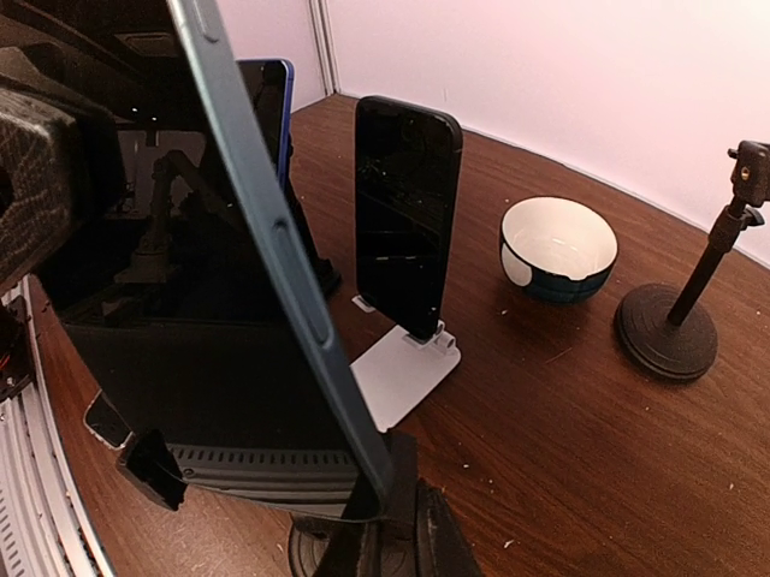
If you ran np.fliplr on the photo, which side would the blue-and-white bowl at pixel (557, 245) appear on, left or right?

left

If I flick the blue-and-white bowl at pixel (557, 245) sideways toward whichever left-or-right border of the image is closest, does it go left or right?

right

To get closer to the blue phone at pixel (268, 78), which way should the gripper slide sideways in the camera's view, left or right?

left

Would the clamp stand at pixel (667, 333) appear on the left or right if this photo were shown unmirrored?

right

